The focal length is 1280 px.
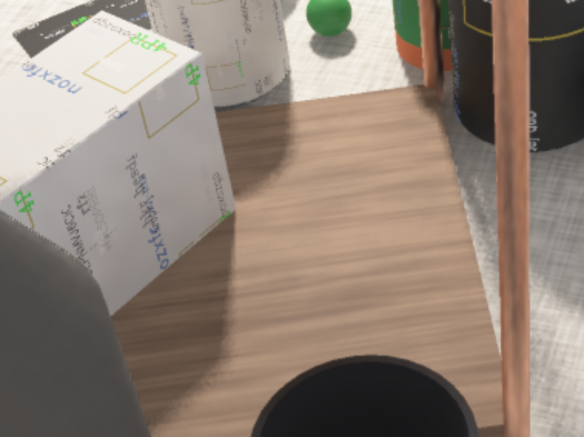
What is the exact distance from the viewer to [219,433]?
550mm

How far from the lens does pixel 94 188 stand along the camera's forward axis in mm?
566

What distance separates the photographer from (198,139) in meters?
0.61

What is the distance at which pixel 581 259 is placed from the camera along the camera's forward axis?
61.1cm

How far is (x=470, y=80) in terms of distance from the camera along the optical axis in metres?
0.66

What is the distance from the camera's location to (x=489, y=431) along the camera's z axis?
21.11 inches

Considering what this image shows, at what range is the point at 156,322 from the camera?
23.73 inches

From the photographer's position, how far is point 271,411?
0.43m
